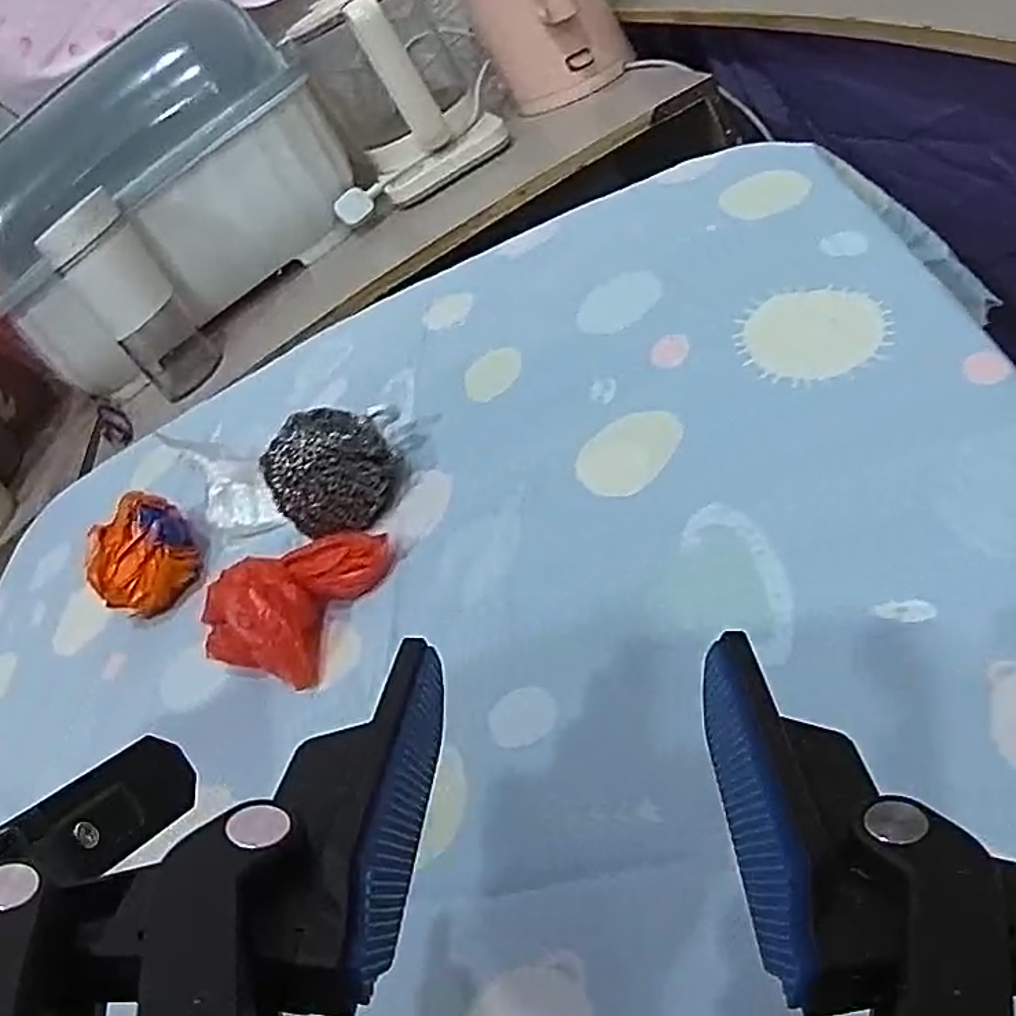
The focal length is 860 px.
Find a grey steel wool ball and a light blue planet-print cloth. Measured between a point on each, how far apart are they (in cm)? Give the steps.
Grey steel wool ball: at (332, 469), depth ≈ 36.3 cm
Light blue planet-print cloth: at (699, 407), depth ≈ 33.9 cm
Gap across the image ≈ 15.8 cm
Depth gap = 36.3 − 33.9 = 2.4 cm
Straight-line distance = √(gap across the image² + depth gap²) = √(15.8² + 2.4²) = 16.0 cm
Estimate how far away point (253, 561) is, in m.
0.34
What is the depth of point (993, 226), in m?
0.62
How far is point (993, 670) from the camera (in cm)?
21.1
